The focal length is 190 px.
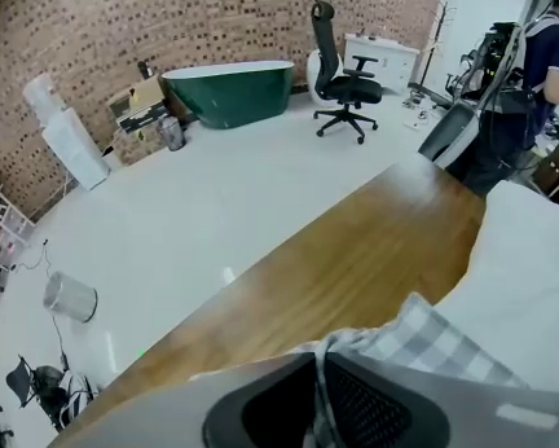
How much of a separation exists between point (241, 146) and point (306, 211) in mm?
972

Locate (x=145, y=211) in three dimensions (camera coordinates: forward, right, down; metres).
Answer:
(1.474, -1.052, -0.125)

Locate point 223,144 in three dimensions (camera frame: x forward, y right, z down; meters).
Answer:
(1.884, -0.544, -0.760)

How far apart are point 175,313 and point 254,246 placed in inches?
23.17

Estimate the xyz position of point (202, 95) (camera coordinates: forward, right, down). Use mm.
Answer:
(1723, -742, -1203)

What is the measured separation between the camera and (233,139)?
192.0cm

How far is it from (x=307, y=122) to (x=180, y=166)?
1.319 m

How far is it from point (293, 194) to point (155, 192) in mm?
1140

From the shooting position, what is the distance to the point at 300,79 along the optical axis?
247.7cm

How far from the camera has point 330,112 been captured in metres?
1.945

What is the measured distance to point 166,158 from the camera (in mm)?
1862

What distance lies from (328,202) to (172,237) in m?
1.072

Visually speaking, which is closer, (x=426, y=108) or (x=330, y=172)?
(x=330, y=172)

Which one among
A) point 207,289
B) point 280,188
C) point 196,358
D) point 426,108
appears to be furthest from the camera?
point 426,108

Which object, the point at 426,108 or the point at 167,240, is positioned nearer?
the point at 167,240

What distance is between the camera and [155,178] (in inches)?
67.04

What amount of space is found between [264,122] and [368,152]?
1.124 meters

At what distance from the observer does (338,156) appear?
1.654 metres

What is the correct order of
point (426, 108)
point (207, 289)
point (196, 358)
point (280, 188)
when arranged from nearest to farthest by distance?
point (196, 358) → point (207, 289) → point (280, 188) → point (426, 108)

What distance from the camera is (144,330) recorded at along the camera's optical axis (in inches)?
37.08

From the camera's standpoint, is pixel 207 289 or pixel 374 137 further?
pixel 374 137

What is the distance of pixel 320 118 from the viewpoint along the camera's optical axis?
2085 mm

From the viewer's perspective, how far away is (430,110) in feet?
7.876
